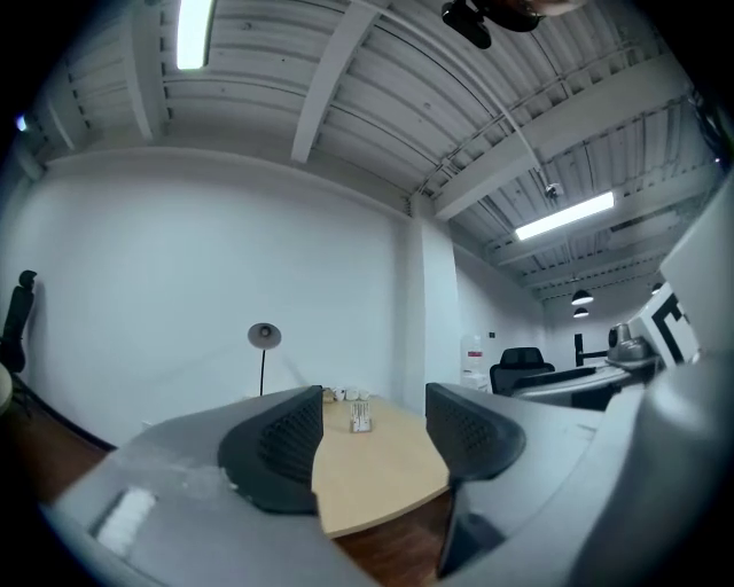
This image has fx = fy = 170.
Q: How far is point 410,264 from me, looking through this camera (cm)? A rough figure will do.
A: The depth of point 410,264 is 173 cm.
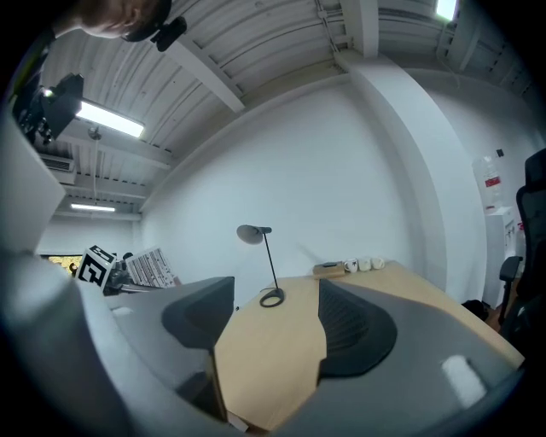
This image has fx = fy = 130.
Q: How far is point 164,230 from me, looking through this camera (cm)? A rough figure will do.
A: The depth of point 164,230 is 214 cm.
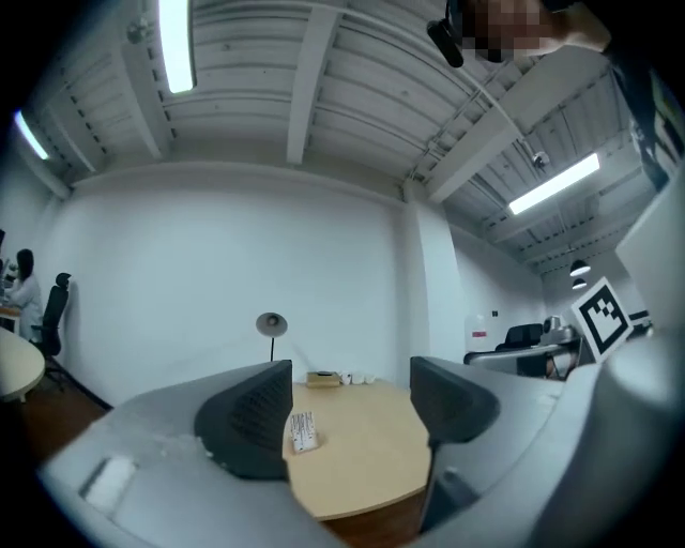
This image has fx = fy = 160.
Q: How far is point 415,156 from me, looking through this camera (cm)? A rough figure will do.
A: The depth of point 415,156 is 149 cm.
